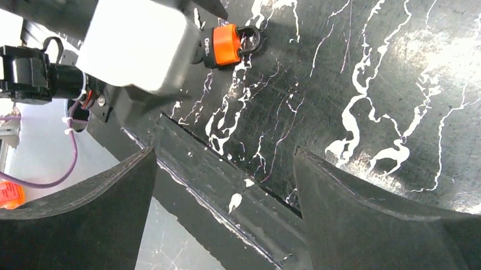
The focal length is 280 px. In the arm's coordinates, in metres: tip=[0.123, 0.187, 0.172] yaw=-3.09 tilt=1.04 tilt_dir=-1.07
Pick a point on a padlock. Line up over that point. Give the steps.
Padlock: at (227, 46)
Going straight down, the gripper lands at: (316, 136)
Gap right in the picture: about -0.091 m
Gap up in the picture: about 0.102 m
Picture right, in the arm's axes = (cos(yaw), sin(yaw)) = (cos(-3.09), sin(-3.09)) = (-0.999, -0.052)
Picture up, in the arm's axes = (-sin(yaw), cos(yaw)) = (0.052, -0.999)
Move = gap right * picture right + gap up * picture up = -0.091 * (-0.999, -0.052) + 0.102 * (0.052, -0.999) = (0.096, -0.097) m
New position = tip + move = (0.123, 0.187) + (0.096, -0.097) = (0.219, 0.090) m
Length of the move = sqrt(0.096^2 + (-0.097)^2) = 0.136 m
Already lined up (within 0.02 m)? 0.136 >= 0.02, so no
